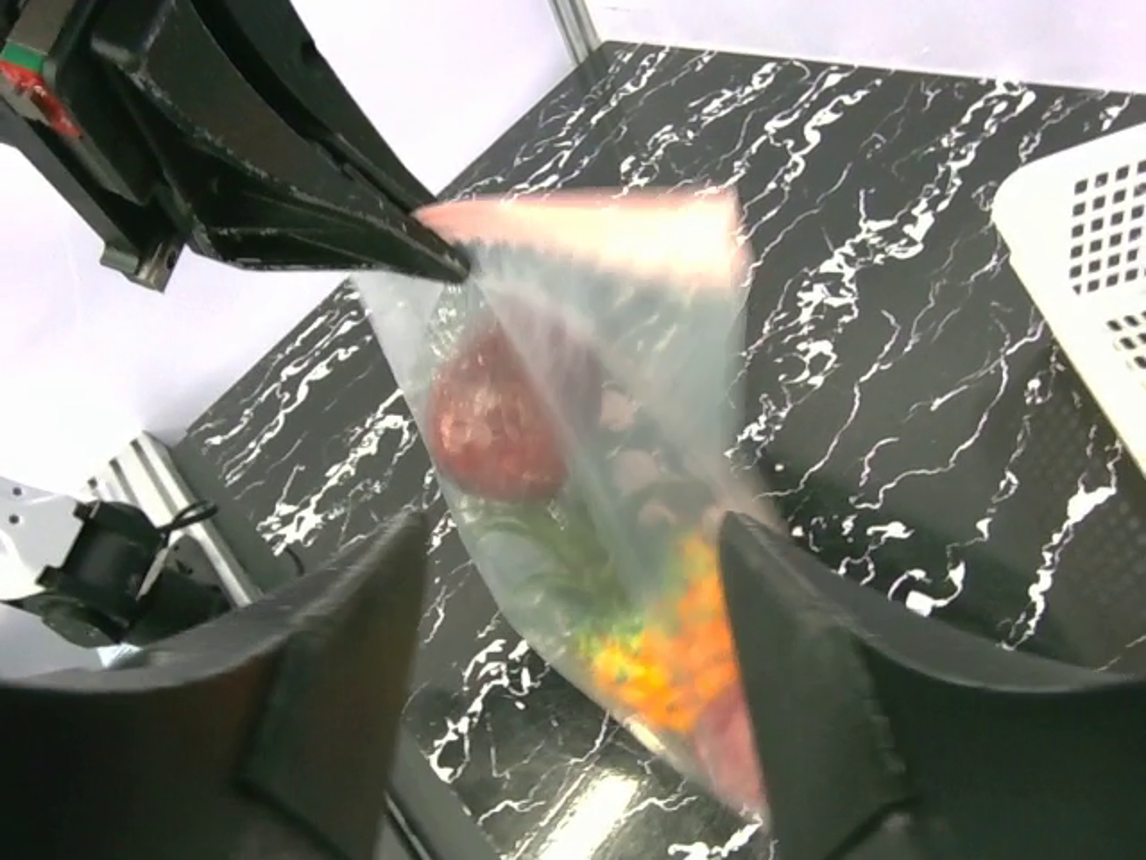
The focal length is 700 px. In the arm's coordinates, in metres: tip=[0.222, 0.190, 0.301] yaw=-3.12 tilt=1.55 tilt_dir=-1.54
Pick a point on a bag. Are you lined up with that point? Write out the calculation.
Bag: pixel (566, 377)
Where the gripper would land, going straight down: (779, 802)
Gap right in the picture ≈ -0.019 m
Gap up in the picture ≈ 0.088 m
Picture right, in the arm's axes = (cos(yaw), sin(yaw)) = (cos(-3.12), sin(-3.12)) = (-1.000, -0.022)
Picture up, in the arm's axes = (-sin(yaw), cos(yaw)) = (0.022, -1.000)
Move = gap right * picture right + gap up * picture up = -0.019 * (-1.000, -0.022) + 0.088 * (0.022, -1.000) = (0.021, -0.088) m
New position = tip + move = (0.222, 0.190) + (0.021, -0.088) = (0.243, 0.102) m
Length of the move = sqrt(0.021^2 + (-0.088)^2) = 0.090 m
Lined up (within 0.02 m)? 0.090 >= 0.02, so no
